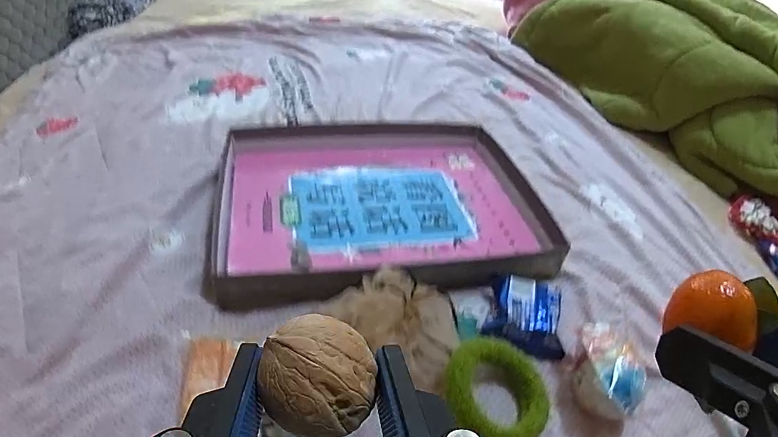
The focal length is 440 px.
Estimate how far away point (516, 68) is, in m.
0.705
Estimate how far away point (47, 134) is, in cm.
50.7
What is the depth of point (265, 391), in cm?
10.1
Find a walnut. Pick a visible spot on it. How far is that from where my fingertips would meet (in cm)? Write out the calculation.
Where the fingertips would meet: pixel (323, 357), depth ≈ 13.1 cm
Walnut: pixel (317, 370), depth ≈ 9.8 cm
Forward = object depth − fingertip depth = 9.8 − 13.1 = -3.3 cm
Right of the fingertips ≈ -0.1 cm
Down from the fingertips ≈ -0.6 cm
Distance = √(forward² + right² + down²) = √((-3.3)² + (-0.1)² + (-0.6)²) = 3.4 cm
